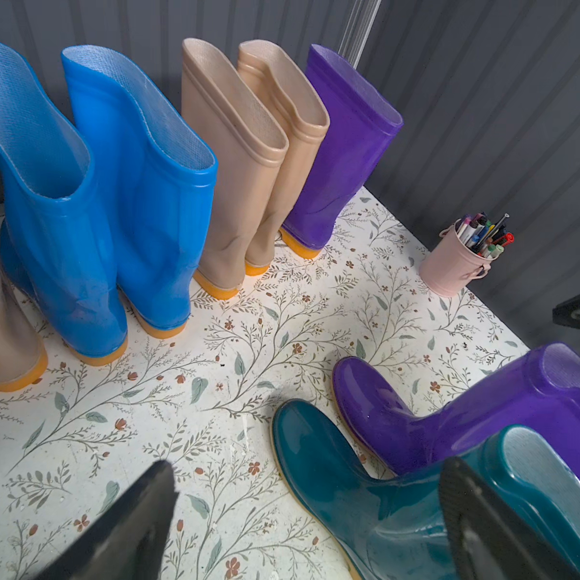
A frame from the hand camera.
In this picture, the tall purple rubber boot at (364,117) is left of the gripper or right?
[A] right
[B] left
A
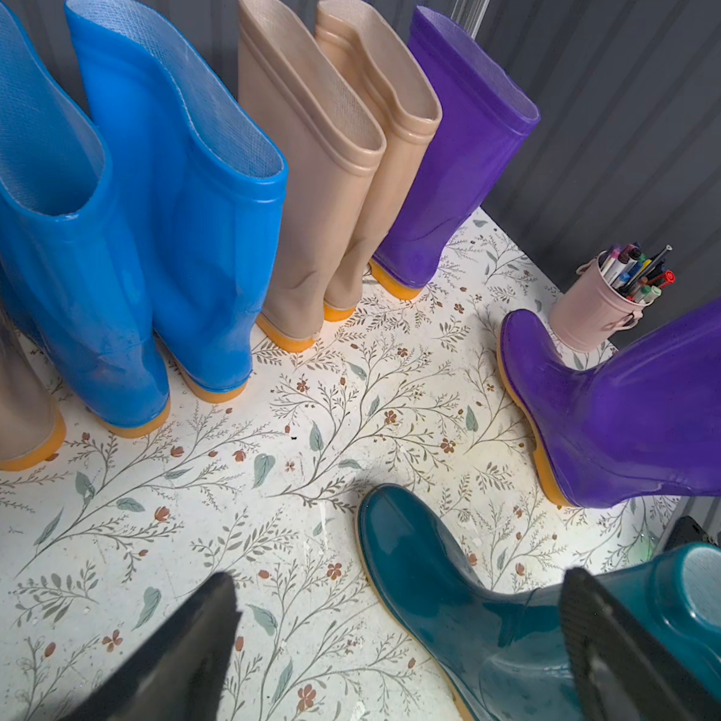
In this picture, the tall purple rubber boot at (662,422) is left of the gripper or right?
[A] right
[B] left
A
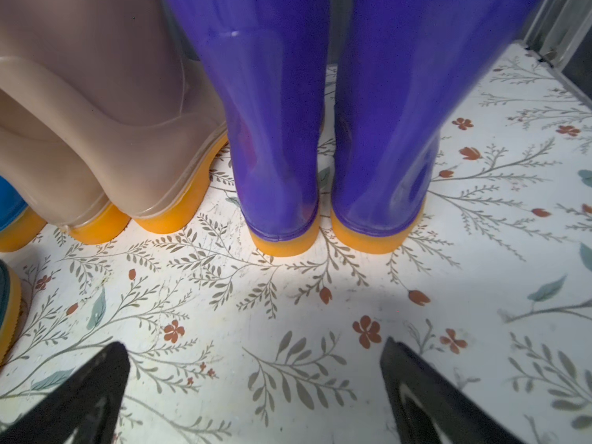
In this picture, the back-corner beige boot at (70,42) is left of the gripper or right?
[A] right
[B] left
B
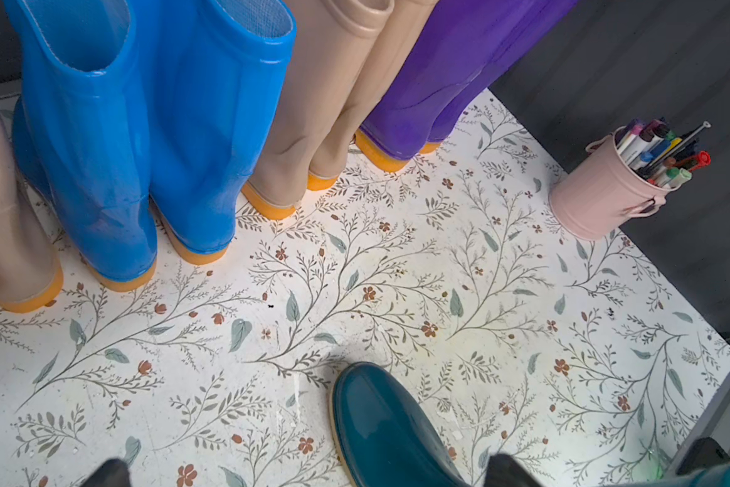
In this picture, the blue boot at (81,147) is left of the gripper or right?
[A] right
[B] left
B
